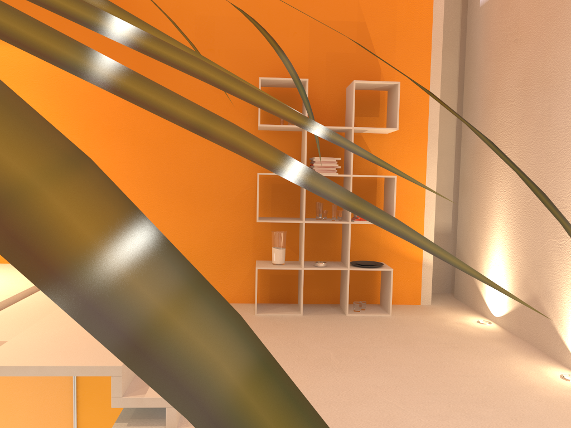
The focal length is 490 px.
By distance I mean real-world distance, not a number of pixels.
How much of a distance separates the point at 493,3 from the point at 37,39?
486cm

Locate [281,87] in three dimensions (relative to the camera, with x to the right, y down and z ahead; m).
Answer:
(-0.03, -1.13, 4.42)

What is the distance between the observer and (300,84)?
1.53 feet

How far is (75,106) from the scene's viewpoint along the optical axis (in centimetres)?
440

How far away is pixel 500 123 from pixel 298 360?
2.58 meters

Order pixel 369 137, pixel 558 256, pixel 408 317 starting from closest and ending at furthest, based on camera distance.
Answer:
1. pixel 558 256
2. pixel 408 317
3. pixel 369 137

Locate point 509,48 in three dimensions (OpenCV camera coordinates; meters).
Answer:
(1.81, -1.34, 4.00)

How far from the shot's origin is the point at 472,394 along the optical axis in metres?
2.75

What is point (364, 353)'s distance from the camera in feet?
11.0

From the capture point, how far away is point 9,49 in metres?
4.33

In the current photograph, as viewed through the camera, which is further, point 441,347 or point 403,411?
point 441,347

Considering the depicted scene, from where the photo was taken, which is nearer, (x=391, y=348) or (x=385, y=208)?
(x=391, y=348)

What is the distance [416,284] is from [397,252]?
359mm

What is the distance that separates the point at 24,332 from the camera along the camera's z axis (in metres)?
2.71

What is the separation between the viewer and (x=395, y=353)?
3.38m

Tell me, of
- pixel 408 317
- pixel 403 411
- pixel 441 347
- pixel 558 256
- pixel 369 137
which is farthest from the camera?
pixel 369 137

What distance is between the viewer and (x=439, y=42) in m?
4.53

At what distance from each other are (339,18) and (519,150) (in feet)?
6.40

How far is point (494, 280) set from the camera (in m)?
4.17

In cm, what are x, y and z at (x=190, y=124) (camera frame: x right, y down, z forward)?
(-4, -4, 20)

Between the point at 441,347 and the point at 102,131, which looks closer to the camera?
the point at 441,347

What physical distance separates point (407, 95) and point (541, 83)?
1244 millimetres

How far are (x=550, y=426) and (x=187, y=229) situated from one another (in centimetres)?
318
